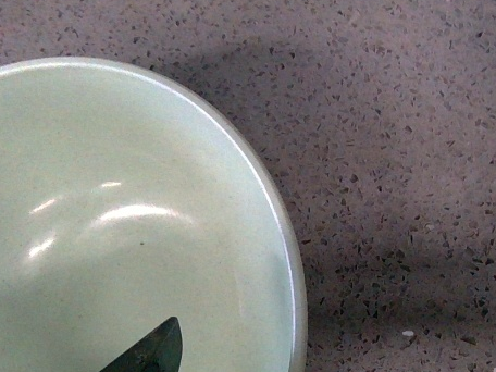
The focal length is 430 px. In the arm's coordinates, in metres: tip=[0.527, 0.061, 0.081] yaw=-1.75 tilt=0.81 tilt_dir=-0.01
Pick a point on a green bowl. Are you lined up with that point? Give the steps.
Green bowl: pixel (123, 211)
Where the gripper would land if lowered vertically: (358, 335)
Error right in the picture: about -0.079 m
Error up in the picture: about 0.039 m
Picture right, in the arm's axes = (cos(yaw), sin(yaw)) = (cos(-1.75), sin(-1.75)) = (-0.178, -0.984)
Picture up, in the arm's axes = (-sin(yaw), cos(yaw)) = (0.984, -0.178)
Move = error right * picture right + error up * picture up = -0.079 * (-0.178, -0.984) + 0.039 * (0.984, -0.178) = (0.052, 0.071) m
Target = tip + move = (0.527, 0.061) + (0.052, 0.071) = (0.579, 0.132) m
Length of the move = sqrt(0.052^2 + 0.071^2) = 0.088 m
Lined up (within 0.02 m)? 0.088 >= 0.02, so no
